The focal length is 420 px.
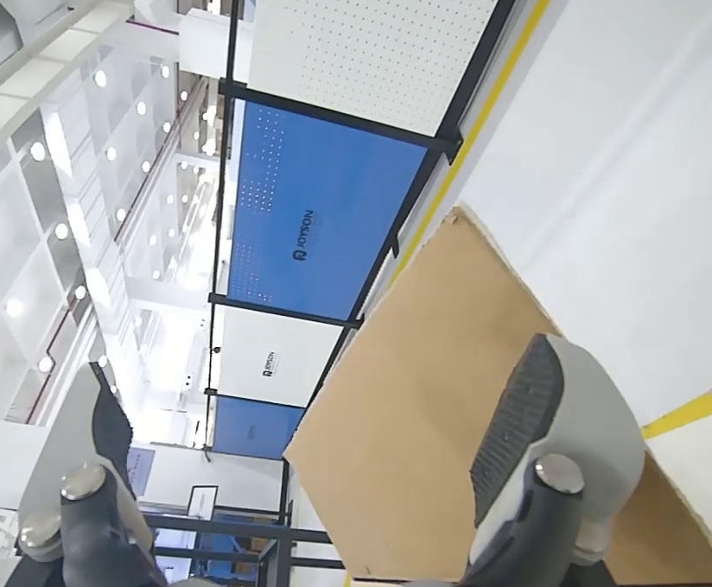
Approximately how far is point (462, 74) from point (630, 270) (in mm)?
1332

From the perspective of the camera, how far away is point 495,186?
5.783 feet

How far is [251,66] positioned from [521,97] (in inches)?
46.49

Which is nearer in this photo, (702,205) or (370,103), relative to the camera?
(702,205)

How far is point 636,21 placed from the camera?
1167 millimetres

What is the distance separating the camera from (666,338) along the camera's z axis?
0.92m

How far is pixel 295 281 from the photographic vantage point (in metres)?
2.82

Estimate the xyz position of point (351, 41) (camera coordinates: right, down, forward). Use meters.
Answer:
(-0.029, -1.084, 1.874)

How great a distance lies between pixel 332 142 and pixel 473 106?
70.7cm

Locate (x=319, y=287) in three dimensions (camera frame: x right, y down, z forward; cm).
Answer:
(-27.0, -0.2, 286.6)

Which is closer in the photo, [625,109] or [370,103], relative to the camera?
[625,109]

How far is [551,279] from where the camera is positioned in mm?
1328

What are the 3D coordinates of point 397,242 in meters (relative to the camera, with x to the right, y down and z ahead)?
(0.244, -0.284, 2.679)

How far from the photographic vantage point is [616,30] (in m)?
1.24

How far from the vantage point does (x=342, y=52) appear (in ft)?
6.23

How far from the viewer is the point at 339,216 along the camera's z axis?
2490 millimetres

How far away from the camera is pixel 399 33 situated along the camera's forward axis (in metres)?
1.86

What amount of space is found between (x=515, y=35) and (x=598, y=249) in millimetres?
1130

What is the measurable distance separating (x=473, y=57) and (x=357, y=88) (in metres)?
0.54

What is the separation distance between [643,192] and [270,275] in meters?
2.16
